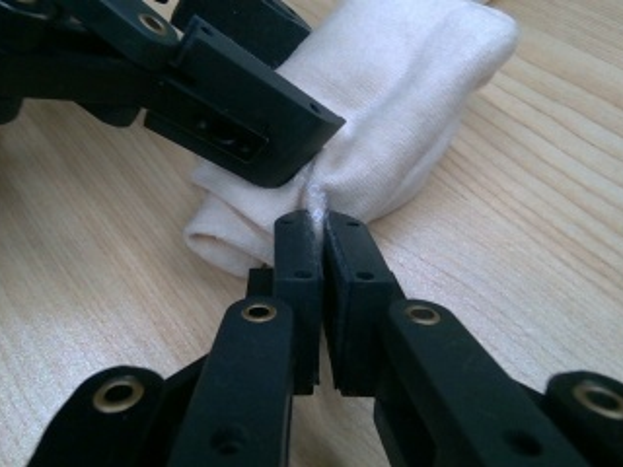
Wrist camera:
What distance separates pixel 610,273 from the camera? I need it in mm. I'd say 115mm.
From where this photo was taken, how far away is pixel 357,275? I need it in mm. About 73mm.
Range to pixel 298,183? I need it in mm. It's roughly 96mm from the lens.
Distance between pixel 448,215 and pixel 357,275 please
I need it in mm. 60mm
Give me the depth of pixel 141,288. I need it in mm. Roughly 111mm from the viewpoint.
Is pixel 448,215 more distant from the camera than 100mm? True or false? True
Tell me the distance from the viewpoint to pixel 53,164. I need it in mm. Looks like 132mm.
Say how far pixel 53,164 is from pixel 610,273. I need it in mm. About 165mm apart.
